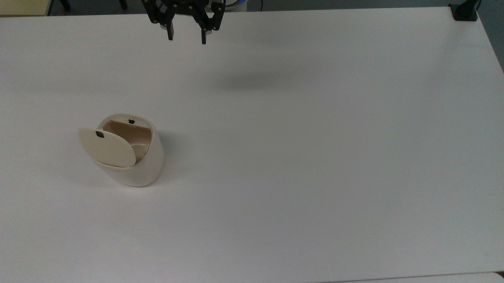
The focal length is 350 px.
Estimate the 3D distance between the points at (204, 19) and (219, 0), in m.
0.060
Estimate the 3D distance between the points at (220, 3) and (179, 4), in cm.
6.8
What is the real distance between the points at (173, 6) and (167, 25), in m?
0.059
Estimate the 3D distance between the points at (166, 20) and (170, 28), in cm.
2.8
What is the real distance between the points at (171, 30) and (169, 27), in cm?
2.0
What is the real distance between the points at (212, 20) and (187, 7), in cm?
6.2
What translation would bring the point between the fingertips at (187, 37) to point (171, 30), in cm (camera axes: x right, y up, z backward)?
-2.7, 0.9, 1.6
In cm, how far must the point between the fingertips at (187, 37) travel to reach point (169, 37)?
3.4
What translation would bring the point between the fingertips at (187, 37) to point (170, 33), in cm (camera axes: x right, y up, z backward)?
-2.8, 0.1, 2.0
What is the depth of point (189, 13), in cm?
60.6
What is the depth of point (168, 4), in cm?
59.1
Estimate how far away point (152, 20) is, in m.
0.624
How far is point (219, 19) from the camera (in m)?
0.612
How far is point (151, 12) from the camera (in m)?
0.607
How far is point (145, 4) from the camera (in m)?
0.591
